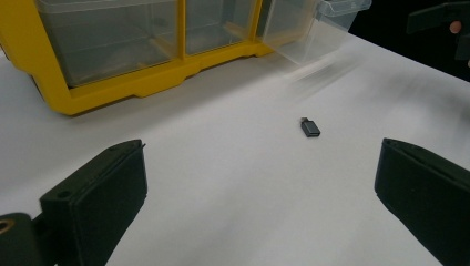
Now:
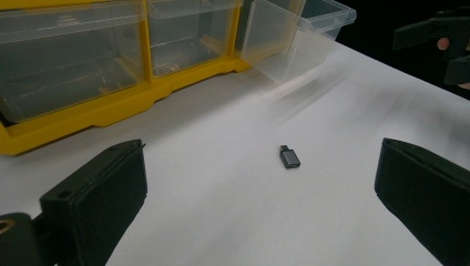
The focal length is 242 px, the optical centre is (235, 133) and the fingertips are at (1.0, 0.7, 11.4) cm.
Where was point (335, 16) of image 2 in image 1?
[352, 0]
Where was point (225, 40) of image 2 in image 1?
[248, 26]
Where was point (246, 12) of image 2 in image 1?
[268, 3]
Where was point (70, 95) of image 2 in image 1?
[115, 67]
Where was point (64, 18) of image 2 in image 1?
out of view
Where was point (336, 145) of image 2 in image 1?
[352, 120]
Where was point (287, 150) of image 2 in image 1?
[308, 121]
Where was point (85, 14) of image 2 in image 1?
out of view
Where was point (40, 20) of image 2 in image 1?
out of view
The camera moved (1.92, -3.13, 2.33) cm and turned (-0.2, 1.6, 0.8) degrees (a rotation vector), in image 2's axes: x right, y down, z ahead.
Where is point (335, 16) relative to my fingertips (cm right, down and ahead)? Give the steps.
Same point in image 1: (352, 0)
Lens distortion: small
Without the rotation = (352, 0) rotated by (0.2, -1.6, -0.8) degrees = (342, -1)
Parallax in y = -1 - 16 = -17 px
Pixels from centre = -1 - 133 = -134 px
Depth = (focal length × move down - pixels from centre × move ahead) / parallax = (242 × (-3.13) - (-134) × 2.33) / (-17) = (-757.46 - (-312.22)) / (-17) = -445.24 / (-17) = 26.2 cm
Right of the camera ≈ 11.0 cm
Down from the camera ≈ -12.8 cm
From the fingertips = (right, down, depth) - fingertips = (11.0, -12.8, 26.2) - (1.0, 0.7, 11.4) = (10.0, -13.5, 14.8) cm
Between the fingers? no
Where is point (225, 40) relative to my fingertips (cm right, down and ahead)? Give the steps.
Same point in image 1: (248, 26)
Lens distortion: small
Without the rotation = (248, 26) rotated by (0.2, -1.6, -0.8) degrees = (240, 25)
Parallax in x = 240 - 225 = 15 px
Pixels from centre = 240 - 235 = 5 px
Depth = (focal length × move right - pixels from centre × move ahead) / parallax = (242 × 1.92 - 5 × 2.33) / 15 = (464.64 - 11.65) / 15 = 452.99 / 15 = 30.2 cm
Right of the camera = (x - centre x) × depth / focal length = (225 - 235) × 30.2 / 242 = -1.2 cm
Down from the camera = (y - centre y) × depth / focal length = (40 - 133) × 30.2 / 242 = -11.6 cm
From the fingertips = (right, down, depth) - fingertips = (-1.2, -11.6, 30.2) - (1.0, 0.7, 11.4) = (-2.2, -12.3, 18.8) cm
Between the fingers? no
